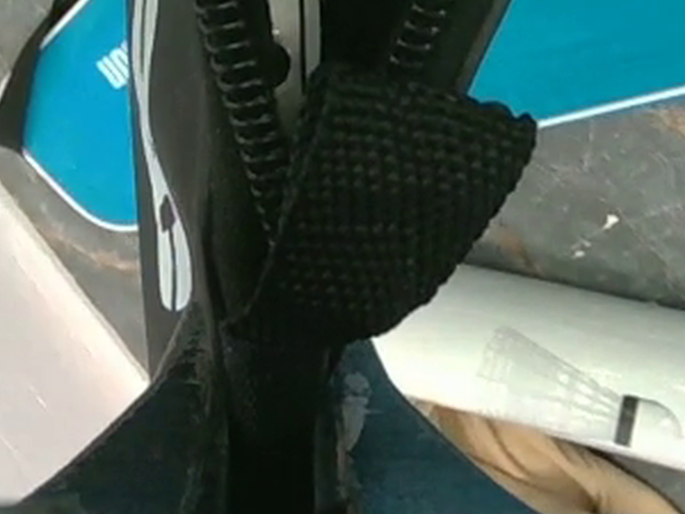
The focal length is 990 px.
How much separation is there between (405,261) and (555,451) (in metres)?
0.430

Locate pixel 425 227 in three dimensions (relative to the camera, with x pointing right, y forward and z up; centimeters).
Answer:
(0.8, 9.8, 0.3)

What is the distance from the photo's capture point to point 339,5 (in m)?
0.098

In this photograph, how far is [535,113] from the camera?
37.5 cm

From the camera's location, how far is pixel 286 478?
0.338ft

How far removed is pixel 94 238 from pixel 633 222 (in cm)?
30.2

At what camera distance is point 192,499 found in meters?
0.077

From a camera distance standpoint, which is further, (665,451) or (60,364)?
(60,364)

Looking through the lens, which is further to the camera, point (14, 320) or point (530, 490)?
point (14, 320)

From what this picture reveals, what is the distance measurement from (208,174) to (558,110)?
0.945ft

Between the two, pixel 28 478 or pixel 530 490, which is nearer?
pixel 530 490

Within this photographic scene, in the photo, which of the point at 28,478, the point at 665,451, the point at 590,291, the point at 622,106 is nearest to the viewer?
the point at 622,106

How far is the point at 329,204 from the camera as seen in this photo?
0.095 meters

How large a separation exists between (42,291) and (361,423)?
54.2 centimetres

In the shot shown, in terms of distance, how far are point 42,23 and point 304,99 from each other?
398 mm

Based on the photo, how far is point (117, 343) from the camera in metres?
0.623

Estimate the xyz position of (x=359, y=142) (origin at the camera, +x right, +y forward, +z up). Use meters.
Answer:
(0.001, 0.092, 0.011)

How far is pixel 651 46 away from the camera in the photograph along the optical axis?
0.341 m

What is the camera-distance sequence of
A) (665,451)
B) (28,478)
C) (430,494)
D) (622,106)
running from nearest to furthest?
1. (430,494)
2. (622,106)
3. (665,451)
4. (28,478)

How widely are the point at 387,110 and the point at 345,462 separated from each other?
0.032 meters

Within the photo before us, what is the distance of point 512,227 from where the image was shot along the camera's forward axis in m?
0.454

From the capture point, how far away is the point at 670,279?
1.439 feet

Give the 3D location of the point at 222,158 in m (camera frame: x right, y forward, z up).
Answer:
(-0.012, 0.100, 0.010)
